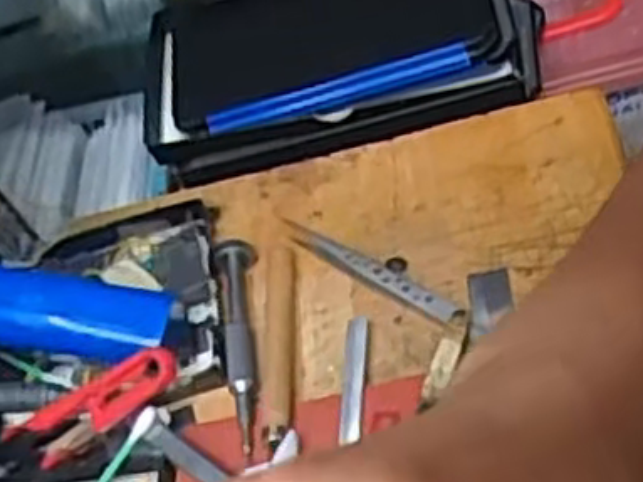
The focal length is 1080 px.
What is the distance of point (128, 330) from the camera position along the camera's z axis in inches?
19.27

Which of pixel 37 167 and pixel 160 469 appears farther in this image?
pixel 37 167

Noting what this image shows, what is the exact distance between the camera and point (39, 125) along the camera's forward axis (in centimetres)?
76.7

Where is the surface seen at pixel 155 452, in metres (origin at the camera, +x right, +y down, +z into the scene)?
(-0.065, 0.086, 0.470)

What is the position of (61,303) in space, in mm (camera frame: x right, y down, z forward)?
(-105, 26, 489)

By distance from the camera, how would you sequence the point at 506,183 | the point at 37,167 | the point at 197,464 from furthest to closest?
the point at 37,167 > the point at 506,183 > the point at 197,464

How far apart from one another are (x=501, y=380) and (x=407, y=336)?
0.230 m

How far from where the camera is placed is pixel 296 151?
1.893ft

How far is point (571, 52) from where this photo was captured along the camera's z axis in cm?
60.0

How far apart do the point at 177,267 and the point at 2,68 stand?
1.236 ft

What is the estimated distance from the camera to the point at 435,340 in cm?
47.4

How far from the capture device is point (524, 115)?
0.538 meters

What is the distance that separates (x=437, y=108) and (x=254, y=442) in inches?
7.71

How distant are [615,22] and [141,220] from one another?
11.02 inches

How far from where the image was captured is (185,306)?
1.718ft

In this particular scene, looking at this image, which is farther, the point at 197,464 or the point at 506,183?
the point at 506,183

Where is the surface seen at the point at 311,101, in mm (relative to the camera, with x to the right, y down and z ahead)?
(-4, -71, 566)

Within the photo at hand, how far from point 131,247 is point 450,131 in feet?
0.537

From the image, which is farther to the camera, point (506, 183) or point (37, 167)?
point (37, 167)

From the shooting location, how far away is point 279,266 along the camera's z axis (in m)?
0.522

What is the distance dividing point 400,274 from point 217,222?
105mm

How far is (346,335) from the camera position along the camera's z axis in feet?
1.607

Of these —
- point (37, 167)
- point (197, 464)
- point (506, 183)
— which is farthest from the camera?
point (37, 167)
